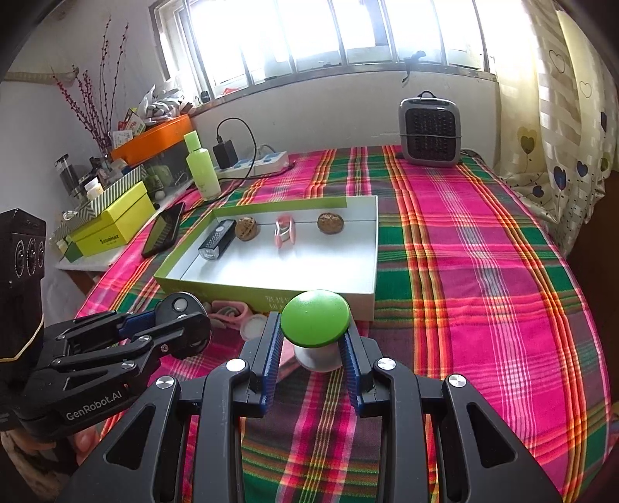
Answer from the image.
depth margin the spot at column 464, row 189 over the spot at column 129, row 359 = 21.7 cm
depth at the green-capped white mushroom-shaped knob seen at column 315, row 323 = 10.4 cm
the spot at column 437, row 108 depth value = 30.3 cm
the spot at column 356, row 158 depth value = 47.3 cm
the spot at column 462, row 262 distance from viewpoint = 20.1 cm
